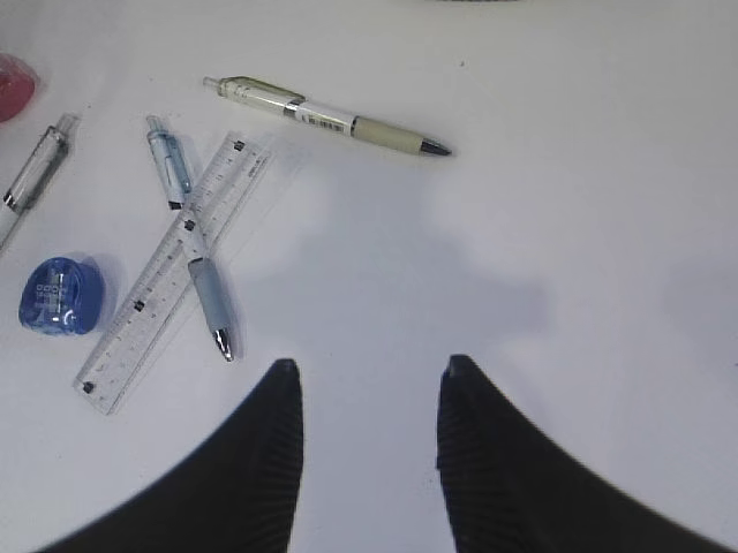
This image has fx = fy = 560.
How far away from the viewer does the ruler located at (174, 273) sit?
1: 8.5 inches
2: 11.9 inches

2

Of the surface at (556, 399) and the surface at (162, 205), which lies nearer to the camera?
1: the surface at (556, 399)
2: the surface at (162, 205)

1

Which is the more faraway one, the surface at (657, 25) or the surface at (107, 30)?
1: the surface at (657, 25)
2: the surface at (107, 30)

2

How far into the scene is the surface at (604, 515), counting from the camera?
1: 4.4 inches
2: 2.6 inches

2

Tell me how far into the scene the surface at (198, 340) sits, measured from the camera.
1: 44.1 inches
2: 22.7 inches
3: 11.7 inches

3

